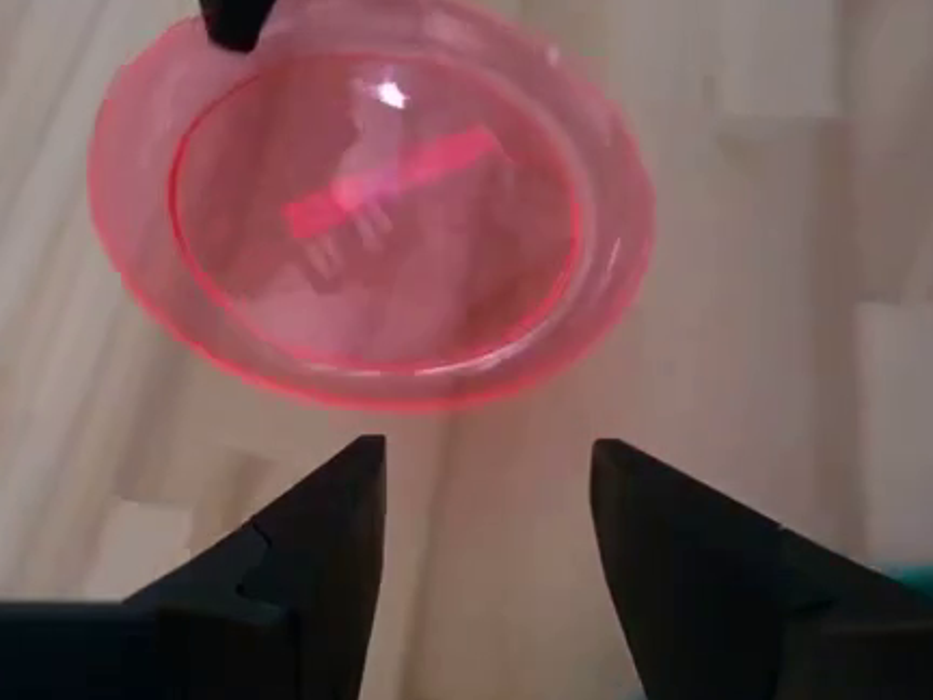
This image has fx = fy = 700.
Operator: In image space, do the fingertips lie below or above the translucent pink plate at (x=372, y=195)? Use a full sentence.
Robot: In the image, the fingertips are below the translucent pink plate at (x=372, y=195).
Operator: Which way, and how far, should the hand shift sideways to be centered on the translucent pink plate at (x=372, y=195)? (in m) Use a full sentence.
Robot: The lateral move that lines the hand up with the translucent pink plate at (x=372, y=195) is 0.03 m to the left.
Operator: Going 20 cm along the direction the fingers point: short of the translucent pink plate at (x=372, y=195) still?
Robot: no
